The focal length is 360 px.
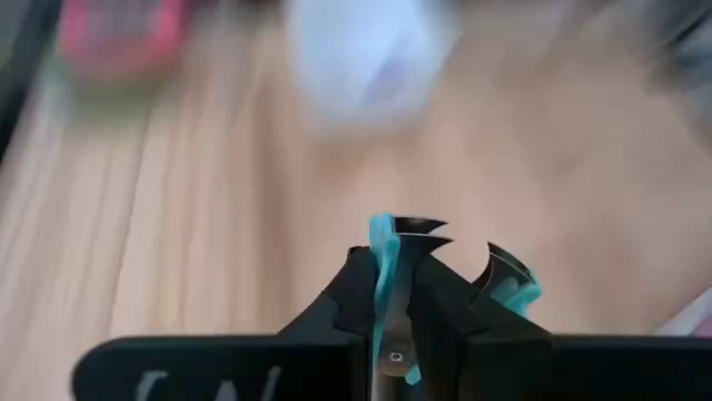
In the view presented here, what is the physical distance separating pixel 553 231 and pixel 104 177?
0.421 m

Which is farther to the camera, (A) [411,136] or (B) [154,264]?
(A) [411,136]

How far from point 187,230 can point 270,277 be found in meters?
0.089

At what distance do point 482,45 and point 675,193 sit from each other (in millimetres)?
253

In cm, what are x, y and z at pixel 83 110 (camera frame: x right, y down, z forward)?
(-29.2, -9.9, 37.8)

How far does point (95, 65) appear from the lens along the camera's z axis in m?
0.362

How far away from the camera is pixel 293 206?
32.8 cm

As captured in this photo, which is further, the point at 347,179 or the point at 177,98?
the point at 177,98

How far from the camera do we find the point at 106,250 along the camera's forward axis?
1.010 ft

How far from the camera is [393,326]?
0.100 m

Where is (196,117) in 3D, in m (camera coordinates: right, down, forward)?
(-0.170, -0.090, 0.376)

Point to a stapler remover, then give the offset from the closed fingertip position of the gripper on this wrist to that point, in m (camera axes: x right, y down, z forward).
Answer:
[392,273], offset (-0.002, -0.002, -0.019)

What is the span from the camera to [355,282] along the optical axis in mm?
80

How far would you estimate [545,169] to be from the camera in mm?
349

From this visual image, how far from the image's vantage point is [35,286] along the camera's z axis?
11.56 inches

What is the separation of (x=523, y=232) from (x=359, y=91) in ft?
0.637

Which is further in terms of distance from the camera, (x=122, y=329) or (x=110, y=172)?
(x=110, y=172)

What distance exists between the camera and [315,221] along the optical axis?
32.2 cm
